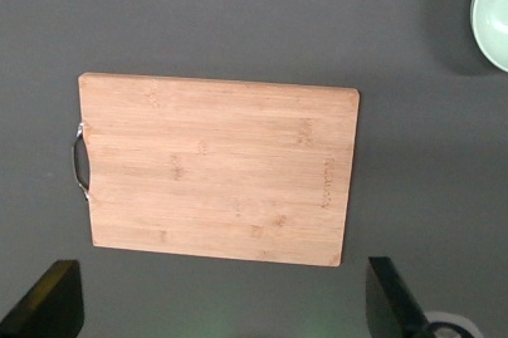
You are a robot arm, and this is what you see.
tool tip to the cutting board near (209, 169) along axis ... 17.1 inches
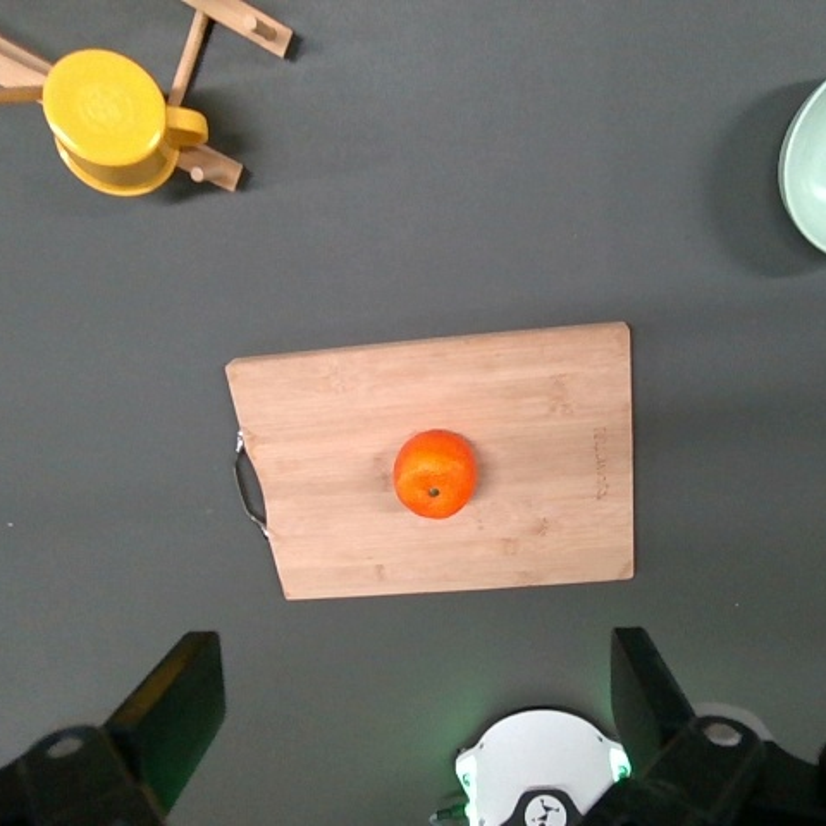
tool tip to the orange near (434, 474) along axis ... 14.0 inches
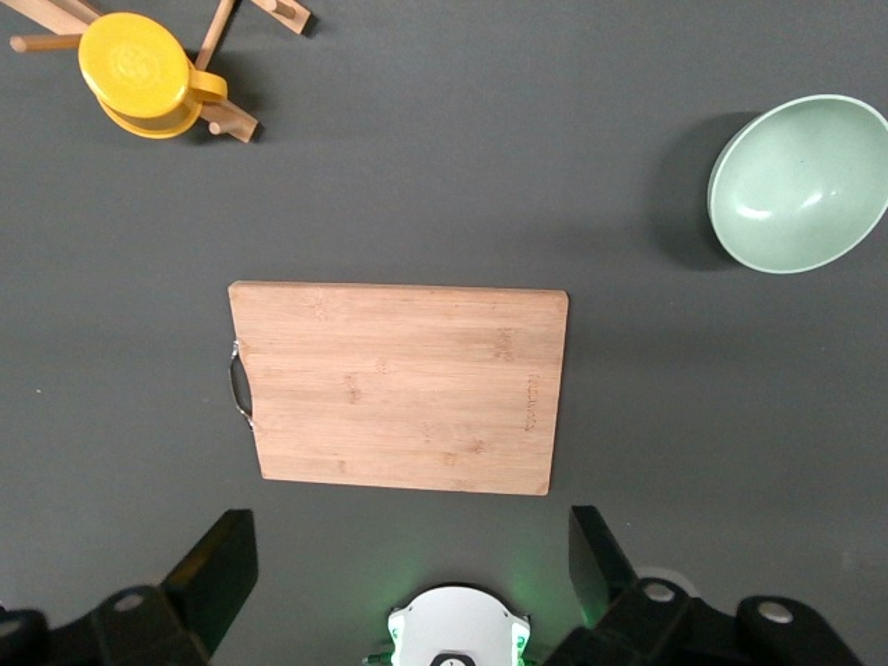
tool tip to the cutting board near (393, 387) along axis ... 15.5 inches
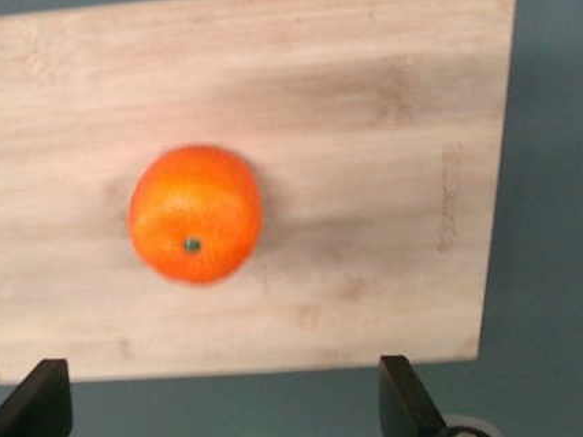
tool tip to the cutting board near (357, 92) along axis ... 4.7 inches
